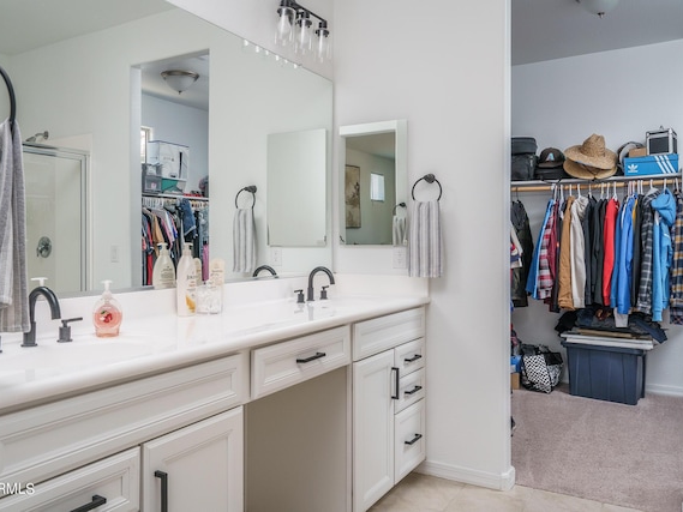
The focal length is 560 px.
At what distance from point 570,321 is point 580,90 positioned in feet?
6.28

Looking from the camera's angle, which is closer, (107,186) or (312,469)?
(107,186)

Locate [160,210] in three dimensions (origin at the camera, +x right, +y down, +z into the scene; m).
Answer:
(-0.66, -0.17, 2.02)

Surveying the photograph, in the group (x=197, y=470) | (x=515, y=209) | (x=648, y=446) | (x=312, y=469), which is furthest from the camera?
(x=515, y=209)

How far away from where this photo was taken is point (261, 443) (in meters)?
2.34

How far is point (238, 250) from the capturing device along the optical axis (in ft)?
7.86

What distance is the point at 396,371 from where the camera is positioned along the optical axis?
239 centimetres

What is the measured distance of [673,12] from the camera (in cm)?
378

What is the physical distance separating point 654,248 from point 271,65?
2772mm

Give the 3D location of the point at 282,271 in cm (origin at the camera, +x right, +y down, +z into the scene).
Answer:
(-29, 8, 270)

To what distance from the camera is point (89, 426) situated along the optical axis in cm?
112

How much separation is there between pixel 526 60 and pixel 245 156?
3281 mm

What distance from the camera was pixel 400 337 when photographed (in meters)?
2.46

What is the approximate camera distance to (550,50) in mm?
4528

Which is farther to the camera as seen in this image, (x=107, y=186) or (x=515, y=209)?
(x=515, y=209)

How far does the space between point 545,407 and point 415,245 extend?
2.04 metres

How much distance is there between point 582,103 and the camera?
4619 millimetres

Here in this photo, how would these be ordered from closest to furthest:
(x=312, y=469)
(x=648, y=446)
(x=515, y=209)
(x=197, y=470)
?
(x=197, y=470)
(x=312, y=469)
(x=648, y=446)
(x=515, y=209)

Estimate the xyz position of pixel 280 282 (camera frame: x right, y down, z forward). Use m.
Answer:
(-0.29, 0.13, 2.64)

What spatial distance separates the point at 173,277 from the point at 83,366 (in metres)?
0.93

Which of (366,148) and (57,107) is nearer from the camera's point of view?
(57,107)

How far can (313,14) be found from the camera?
105 inches

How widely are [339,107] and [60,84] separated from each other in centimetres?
158
